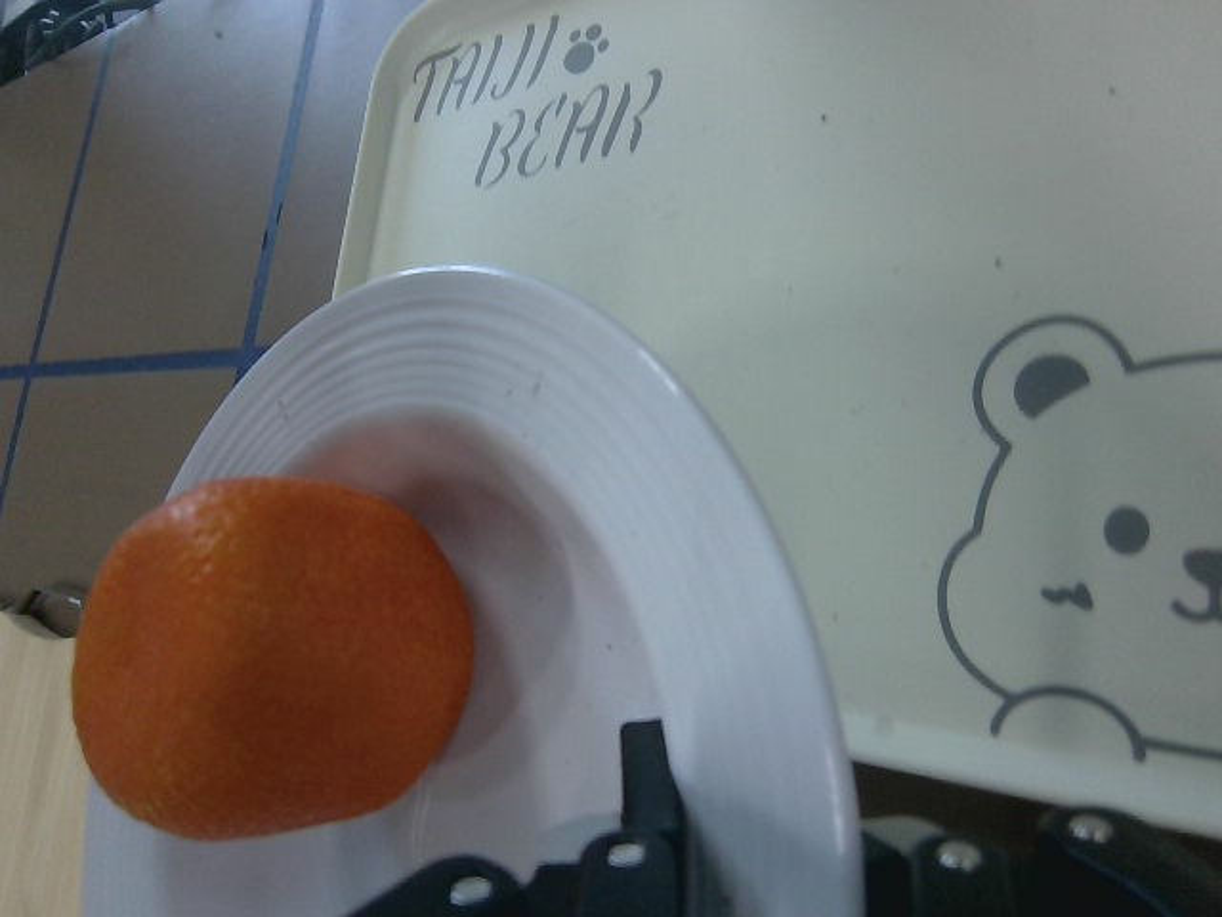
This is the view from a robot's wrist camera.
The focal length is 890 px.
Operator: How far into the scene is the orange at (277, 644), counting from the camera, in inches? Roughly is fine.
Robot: 6 inches
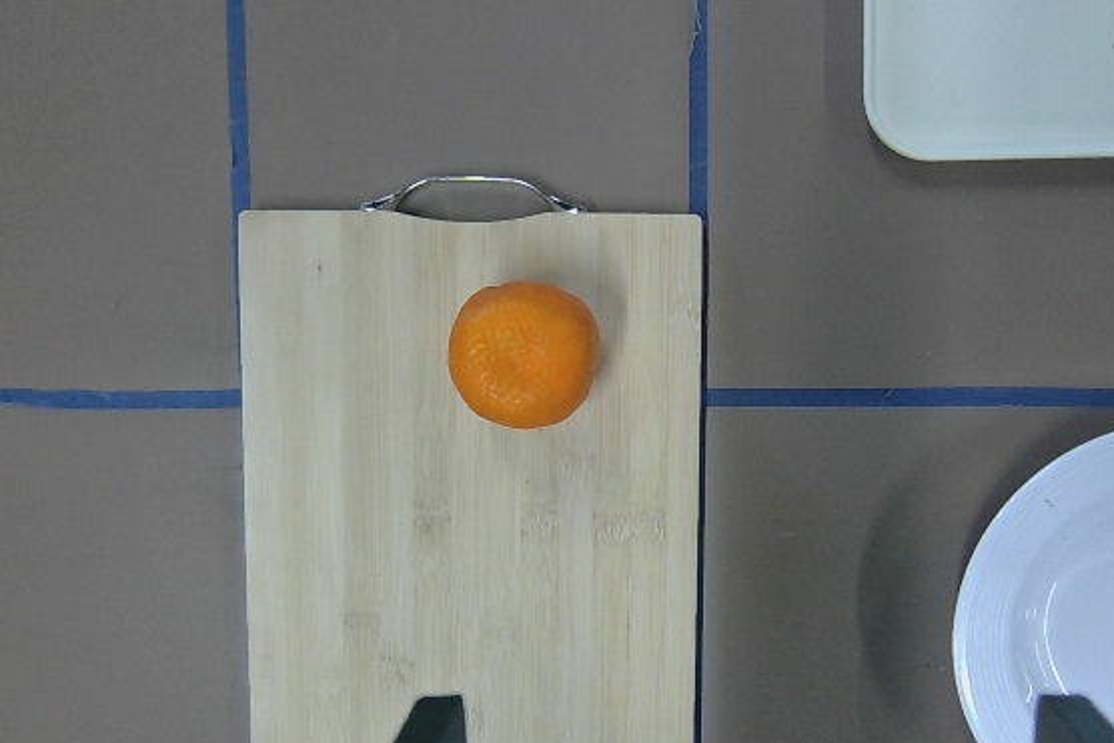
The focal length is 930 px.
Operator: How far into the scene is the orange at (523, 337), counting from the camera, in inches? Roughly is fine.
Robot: 16 inches
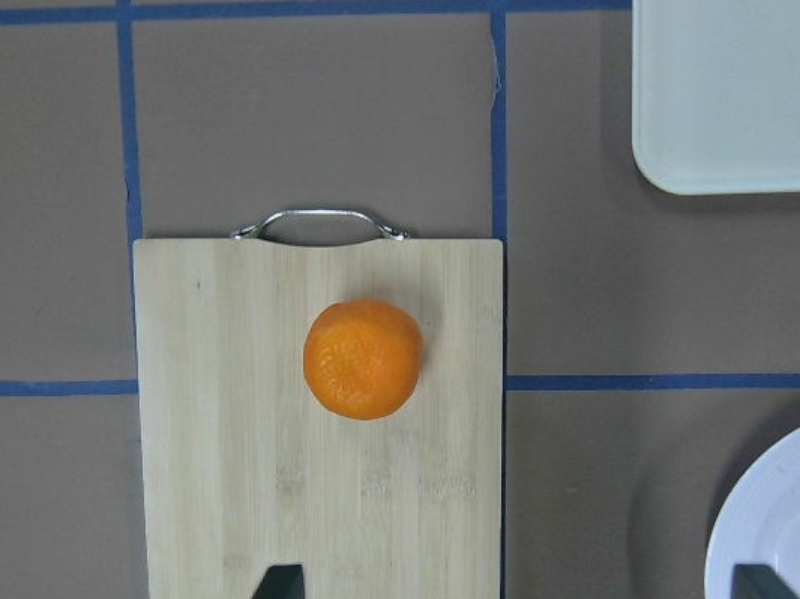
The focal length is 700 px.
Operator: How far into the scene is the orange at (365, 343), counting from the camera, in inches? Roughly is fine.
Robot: 15 inches
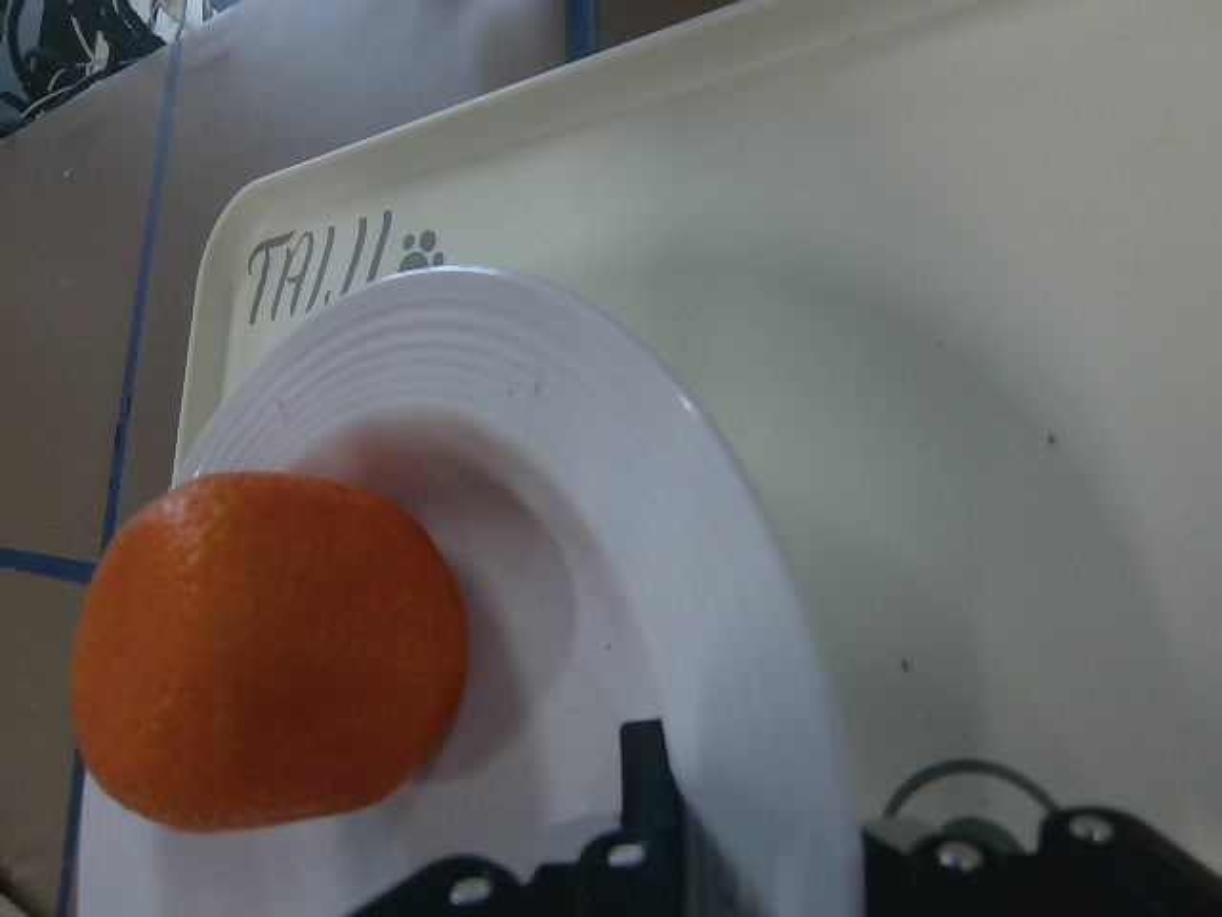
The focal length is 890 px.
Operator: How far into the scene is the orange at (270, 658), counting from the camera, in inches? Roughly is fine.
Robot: 6 inches
